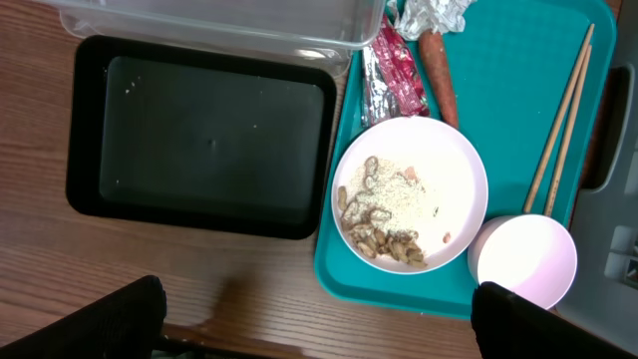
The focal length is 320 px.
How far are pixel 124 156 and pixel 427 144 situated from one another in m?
0.35

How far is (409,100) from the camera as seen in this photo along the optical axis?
358mm

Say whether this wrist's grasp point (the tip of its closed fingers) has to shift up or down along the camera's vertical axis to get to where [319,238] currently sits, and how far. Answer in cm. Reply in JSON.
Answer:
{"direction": "down", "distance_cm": 3.6}

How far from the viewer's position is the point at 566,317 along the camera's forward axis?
1.367 ft

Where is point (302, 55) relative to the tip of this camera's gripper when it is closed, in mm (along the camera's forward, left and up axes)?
(241, 17, 164)

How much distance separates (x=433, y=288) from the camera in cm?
41.4

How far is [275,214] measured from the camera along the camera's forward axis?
1.281ft

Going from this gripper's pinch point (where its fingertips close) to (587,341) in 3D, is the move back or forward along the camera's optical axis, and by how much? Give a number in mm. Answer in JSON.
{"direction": "back", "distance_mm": 34}

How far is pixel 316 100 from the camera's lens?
380 mm

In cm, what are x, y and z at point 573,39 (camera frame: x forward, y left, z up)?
(39.1, -31.0, 17.2)

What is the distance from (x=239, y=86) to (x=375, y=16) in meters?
0.17

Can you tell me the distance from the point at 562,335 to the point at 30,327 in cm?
53.4

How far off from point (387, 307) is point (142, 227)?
0.32m

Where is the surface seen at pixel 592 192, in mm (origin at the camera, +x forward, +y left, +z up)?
(396, -337, -15)

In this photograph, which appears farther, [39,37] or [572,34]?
[572,34]

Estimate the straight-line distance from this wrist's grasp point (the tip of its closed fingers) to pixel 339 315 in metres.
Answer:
0.34

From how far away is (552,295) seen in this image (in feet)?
1.24

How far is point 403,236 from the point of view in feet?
1.28

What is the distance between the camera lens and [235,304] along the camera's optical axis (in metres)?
0.40

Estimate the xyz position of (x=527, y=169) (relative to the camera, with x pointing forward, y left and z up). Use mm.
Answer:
(404, -261, 14)

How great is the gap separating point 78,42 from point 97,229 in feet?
0.70

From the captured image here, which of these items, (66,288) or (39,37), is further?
(66,288)

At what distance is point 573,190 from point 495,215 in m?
0.10

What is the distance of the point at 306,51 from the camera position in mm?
319
